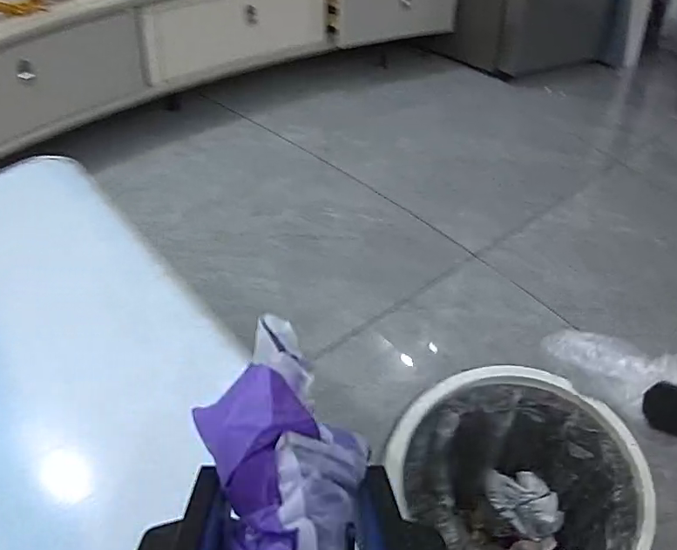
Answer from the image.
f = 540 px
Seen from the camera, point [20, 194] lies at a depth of 0.32 metres.
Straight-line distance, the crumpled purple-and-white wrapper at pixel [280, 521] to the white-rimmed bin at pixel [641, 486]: 0.43 metres.
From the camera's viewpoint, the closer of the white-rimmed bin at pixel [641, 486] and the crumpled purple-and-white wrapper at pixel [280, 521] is the crumpled purple-and-white wrapper.
